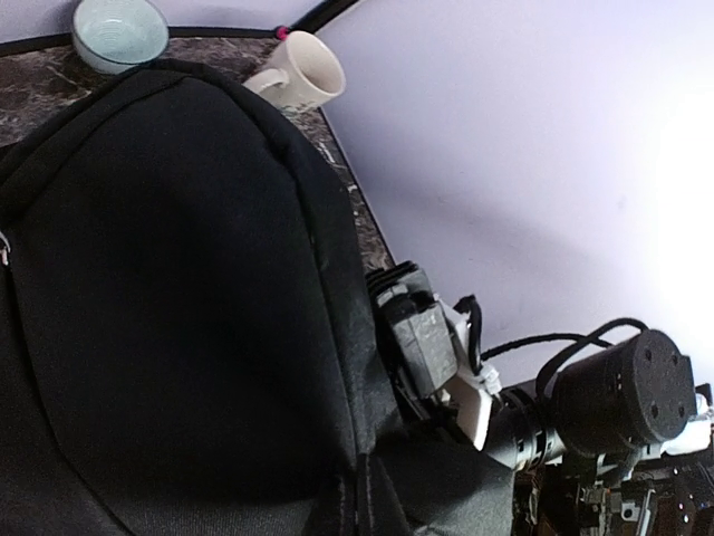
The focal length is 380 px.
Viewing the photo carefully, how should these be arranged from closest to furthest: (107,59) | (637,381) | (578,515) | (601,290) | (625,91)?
(637,381) < (107,59) < (625,91) < (601,290) < (578,515)

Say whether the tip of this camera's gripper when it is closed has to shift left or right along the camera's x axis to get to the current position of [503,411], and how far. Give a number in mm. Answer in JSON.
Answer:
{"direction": "right", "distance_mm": 84}

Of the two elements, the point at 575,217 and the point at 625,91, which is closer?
the point at 625,91

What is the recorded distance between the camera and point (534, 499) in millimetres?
2512

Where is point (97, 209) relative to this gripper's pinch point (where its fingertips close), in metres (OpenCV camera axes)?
(-0.087, -0.074, 0.018)

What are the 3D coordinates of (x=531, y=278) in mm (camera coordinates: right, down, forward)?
(315, 16, 603)

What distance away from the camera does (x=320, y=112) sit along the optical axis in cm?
62.1

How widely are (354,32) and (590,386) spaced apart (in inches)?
26.13

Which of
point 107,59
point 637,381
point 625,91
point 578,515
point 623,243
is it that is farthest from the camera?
point 578,515

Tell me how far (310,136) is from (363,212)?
6.01 inches

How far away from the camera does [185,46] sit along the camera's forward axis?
421 mm

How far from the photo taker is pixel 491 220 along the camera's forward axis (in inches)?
23.86

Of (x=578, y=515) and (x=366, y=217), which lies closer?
(x=366, y=217)

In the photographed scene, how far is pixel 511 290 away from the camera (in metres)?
0.631

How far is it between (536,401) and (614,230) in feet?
1.462

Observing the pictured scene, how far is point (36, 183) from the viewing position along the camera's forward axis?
4.31 inches

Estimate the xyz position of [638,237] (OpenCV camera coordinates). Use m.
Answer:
(0.449, -0.049, 0.471)

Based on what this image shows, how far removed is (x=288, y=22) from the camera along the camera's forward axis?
59.7 cm

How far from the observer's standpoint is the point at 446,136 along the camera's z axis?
0.592 m

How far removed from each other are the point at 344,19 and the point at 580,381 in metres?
0.682

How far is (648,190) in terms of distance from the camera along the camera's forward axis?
438 millimetres

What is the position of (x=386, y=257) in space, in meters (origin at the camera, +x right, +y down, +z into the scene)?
(0.067, -0.021, 0.654)

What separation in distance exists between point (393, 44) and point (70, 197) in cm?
60.9

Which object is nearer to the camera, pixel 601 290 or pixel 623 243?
pixel 623 243

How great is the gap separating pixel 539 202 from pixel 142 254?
58.3 cm

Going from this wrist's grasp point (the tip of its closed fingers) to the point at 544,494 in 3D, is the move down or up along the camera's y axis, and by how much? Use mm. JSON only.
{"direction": "down", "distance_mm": 1946}

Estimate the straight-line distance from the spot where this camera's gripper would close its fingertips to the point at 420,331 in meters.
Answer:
0.064
